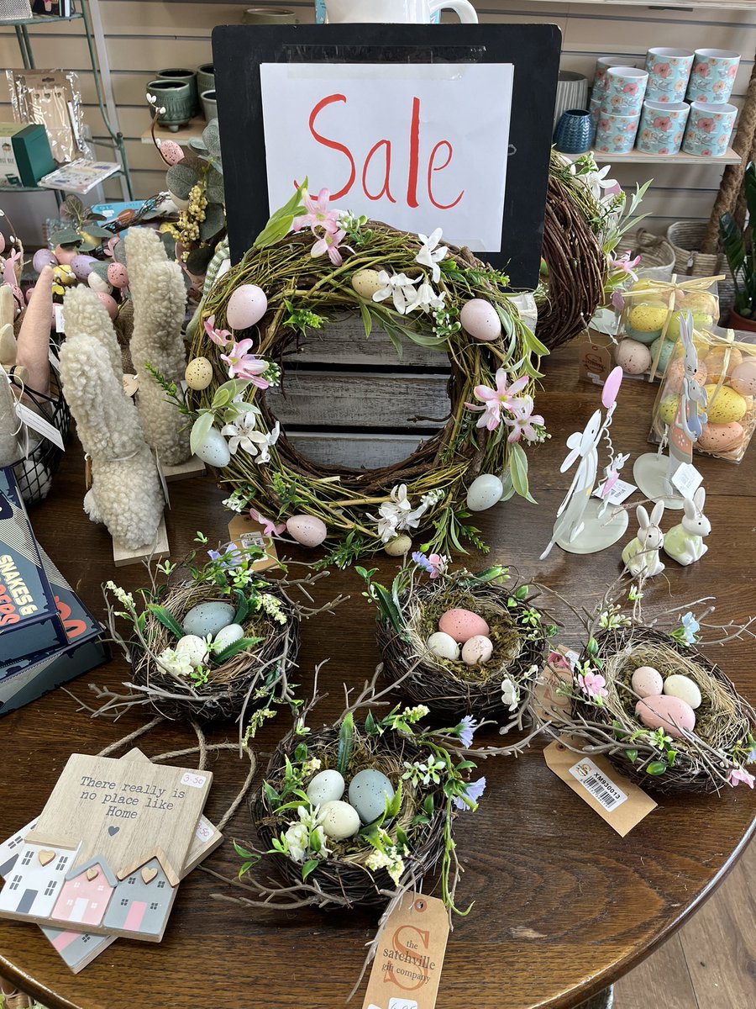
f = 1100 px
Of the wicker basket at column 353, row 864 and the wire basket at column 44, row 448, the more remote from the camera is the wire basket.
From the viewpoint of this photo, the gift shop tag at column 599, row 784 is 0.89 meters away.
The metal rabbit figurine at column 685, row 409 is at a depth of 1.08 meters.
